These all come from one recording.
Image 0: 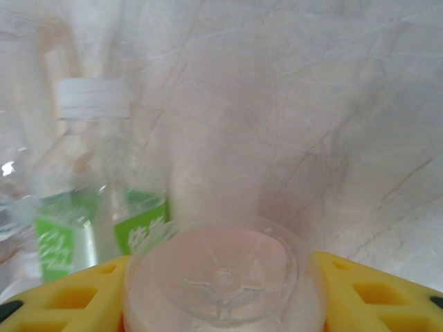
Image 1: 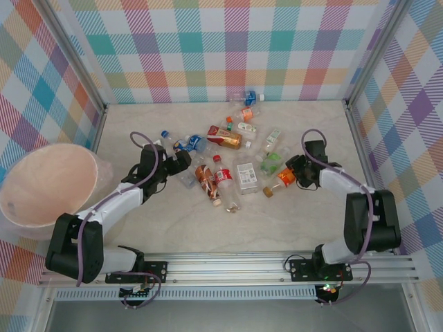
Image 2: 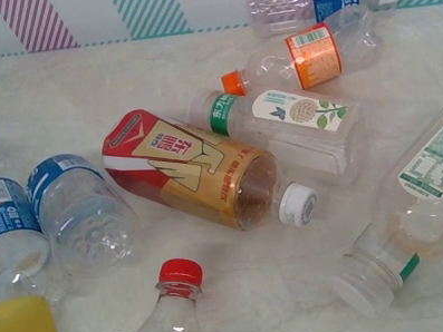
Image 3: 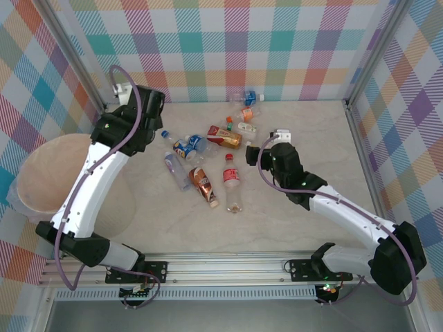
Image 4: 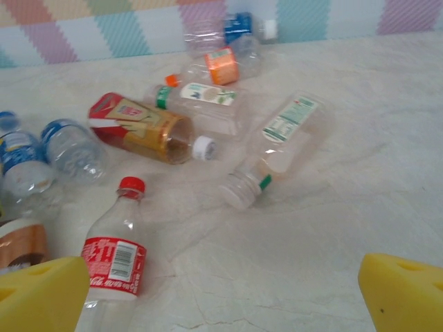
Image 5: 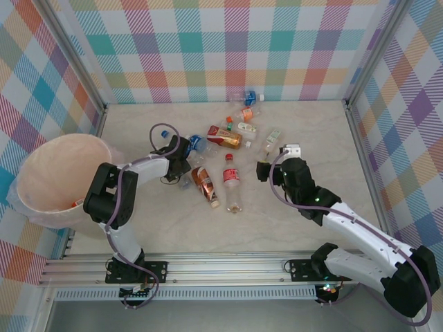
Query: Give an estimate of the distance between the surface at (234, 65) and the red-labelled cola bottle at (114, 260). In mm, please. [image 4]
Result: Around 310 millimetres.
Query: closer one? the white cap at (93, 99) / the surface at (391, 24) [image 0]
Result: The surface at (391, 24) is nearer the lens.
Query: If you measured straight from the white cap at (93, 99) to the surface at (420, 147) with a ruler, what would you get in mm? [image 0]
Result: Approximately 139 millimetres.
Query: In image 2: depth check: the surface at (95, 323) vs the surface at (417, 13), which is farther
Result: The surface at (417, 13), I'd say.
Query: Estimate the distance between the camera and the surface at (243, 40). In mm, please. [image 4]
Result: 420 millimetres or so.
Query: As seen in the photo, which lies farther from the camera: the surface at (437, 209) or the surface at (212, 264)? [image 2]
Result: I'd go with the surface at (212, 264).
